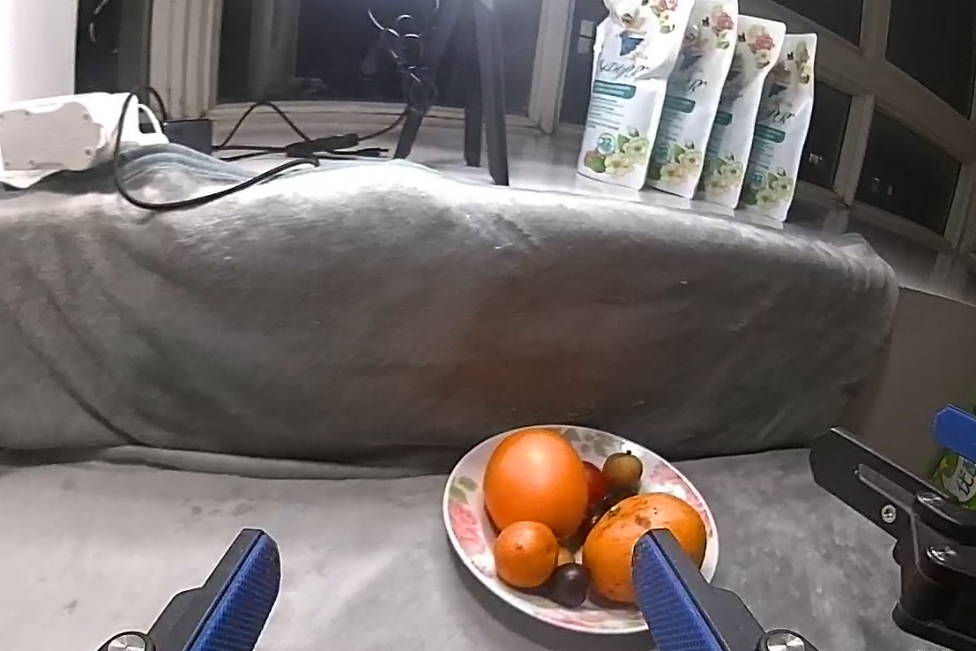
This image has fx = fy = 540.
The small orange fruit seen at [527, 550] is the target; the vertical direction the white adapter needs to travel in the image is down.
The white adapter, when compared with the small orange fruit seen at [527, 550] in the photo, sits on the left.
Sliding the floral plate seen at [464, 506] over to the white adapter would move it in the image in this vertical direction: up.
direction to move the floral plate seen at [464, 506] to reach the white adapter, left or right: left
